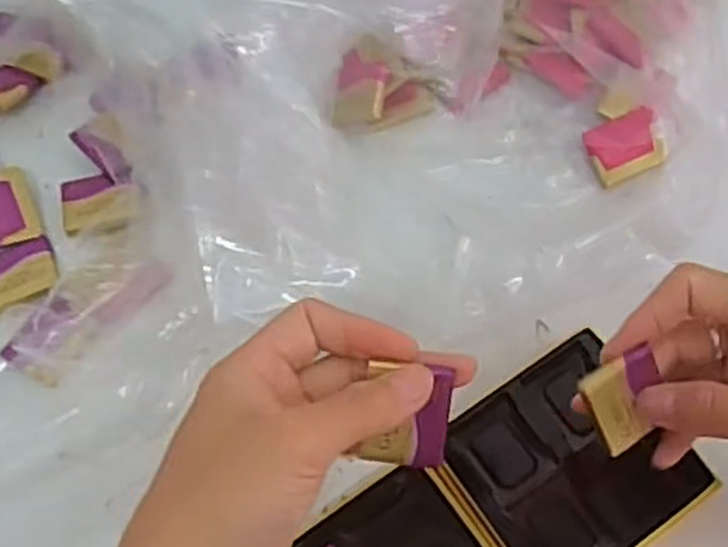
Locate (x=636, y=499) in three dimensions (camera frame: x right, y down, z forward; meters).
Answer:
(0.119, 0.099, 0.336)

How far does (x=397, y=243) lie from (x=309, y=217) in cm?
5.8

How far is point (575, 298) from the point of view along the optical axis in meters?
0.400

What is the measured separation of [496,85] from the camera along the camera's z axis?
1.519 feet

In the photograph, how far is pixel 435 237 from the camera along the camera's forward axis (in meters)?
0.434

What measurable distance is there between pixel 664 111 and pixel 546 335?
140mm

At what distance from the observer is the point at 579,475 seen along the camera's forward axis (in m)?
0.348

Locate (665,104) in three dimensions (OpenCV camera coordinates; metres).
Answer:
(0.163, -0.091, 0.431)

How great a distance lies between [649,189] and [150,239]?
25.9cm

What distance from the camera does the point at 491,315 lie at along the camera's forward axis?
41.1 cm

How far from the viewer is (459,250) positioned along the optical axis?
428 mm

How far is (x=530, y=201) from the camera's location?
0.435 meters

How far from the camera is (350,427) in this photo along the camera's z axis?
265mm

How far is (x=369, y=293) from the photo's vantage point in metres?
0.421

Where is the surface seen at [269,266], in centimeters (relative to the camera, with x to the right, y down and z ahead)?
(-3.9, -0.2, 38.4)
